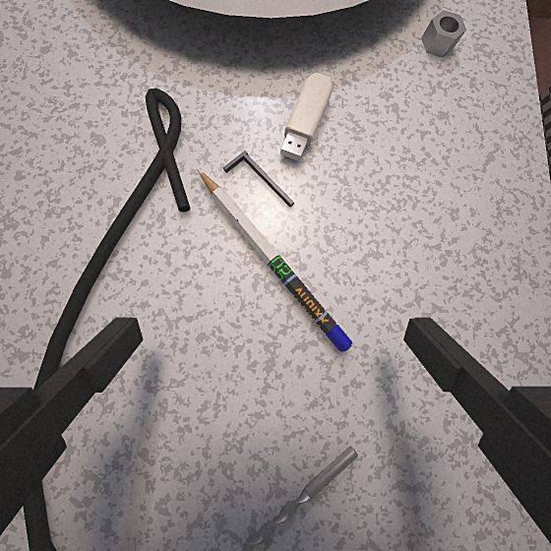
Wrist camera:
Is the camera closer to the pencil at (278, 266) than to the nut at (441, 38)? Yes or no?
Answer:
Yes
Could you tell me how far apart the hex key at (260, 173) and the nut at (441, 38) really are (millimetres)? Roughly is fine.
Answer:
142 mm
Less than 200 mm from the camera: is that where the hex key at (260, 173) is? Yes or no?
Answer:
Yes
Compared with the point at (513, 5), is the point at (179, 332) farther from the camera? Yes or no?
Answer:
No
